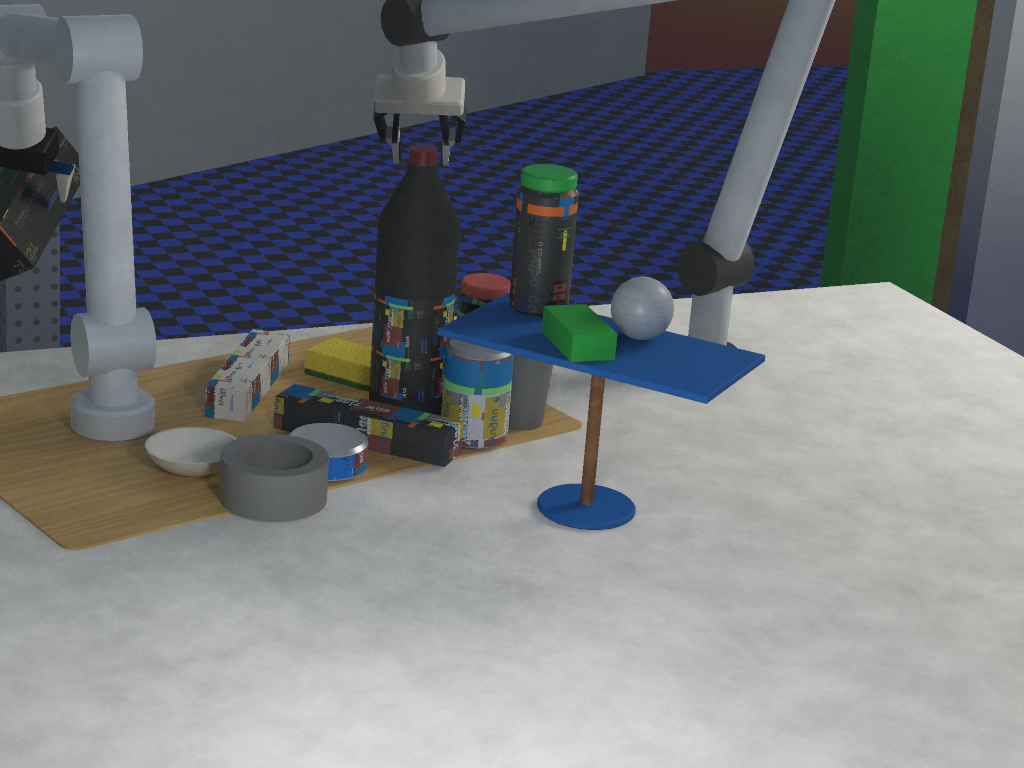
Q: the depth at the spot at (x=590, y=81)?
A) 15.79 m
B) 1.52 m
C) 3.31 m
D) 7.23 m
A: D) 7.23 m
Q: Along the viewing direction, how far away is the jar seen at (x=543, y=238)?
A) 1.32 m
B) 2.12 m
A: B) 2.12 m
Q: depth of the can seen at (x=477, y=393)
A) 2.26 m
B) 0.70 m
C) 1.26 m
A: A) 2.26 m
